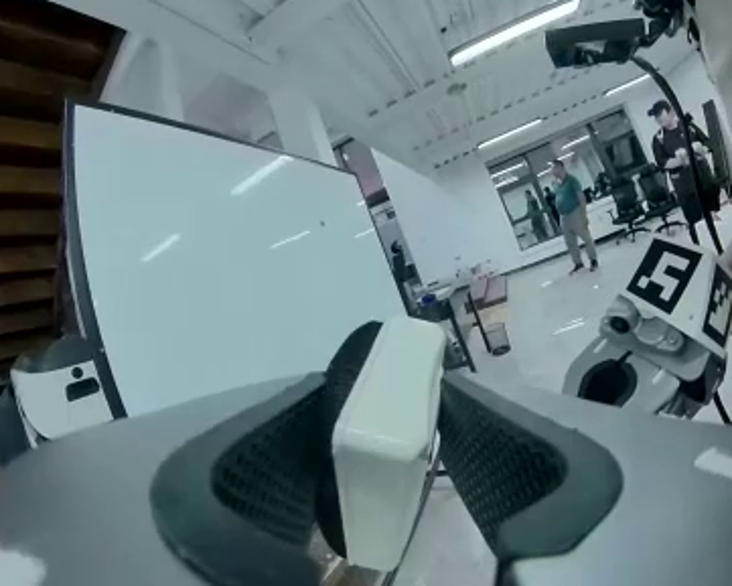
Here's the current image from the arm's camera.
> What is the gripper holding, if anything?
A white block with a black side
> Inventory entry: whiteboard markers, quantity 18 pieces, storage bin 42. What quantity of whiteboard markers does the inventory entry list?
18 pieces
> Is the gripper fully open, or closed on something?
The gripper is closed on something.
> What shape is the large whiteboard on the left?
The whiteboard is rectangular.
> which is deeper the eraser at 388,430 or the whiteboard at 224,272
the whiteboard
